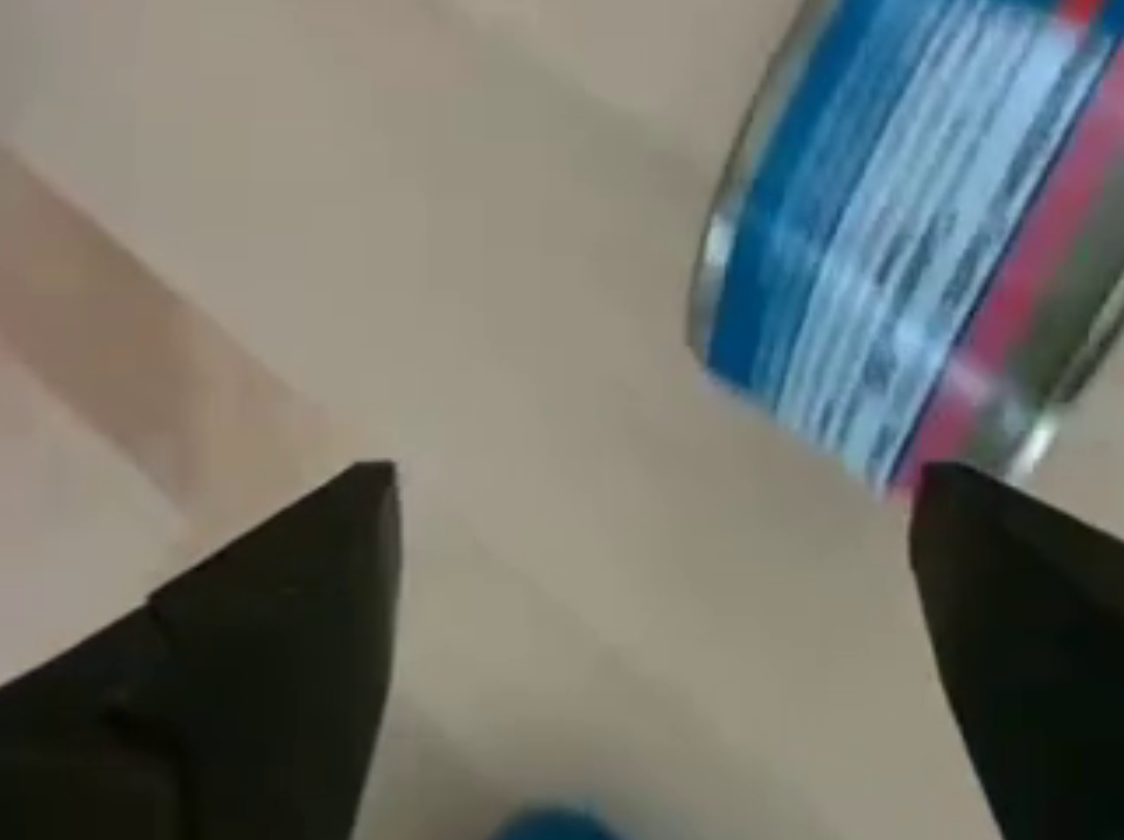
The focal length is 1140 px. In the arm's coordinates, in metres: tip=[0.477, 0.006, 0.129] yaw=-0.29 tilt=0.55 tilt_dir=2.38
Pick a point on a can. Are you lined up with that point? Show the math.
Can: pixel (1055, 8)
Spot straight below the gripper: (793, 415)
Gap right in the image ~ 0.031 m
Gap up in the image ~ 0.052 m
Image right, in the arm's axes = (cos(yaw), sin(yaw)) = (cos(-0.29), sin(-0.29)) = (0.958, -0.286)
Image up, in the arm's axes = (-sin(yaw), cos(yaw)) = (0.286, 0.958)
Move = gap right * image right + gap up * image up = 0.031 * (0.958, -0.286) + 0.052 * (0.286, 0.958) = (0.045, 0.041) m
New position = tip + move = (0.477, 0.006) + (0.045, 0.041) = (0.522, 0.047) m
Length of the move = sqrt(0.045**2 + 0.041**2) = 0.061 m
Lined up (within 0.02 m)? 0.061 >= 0.02, so no
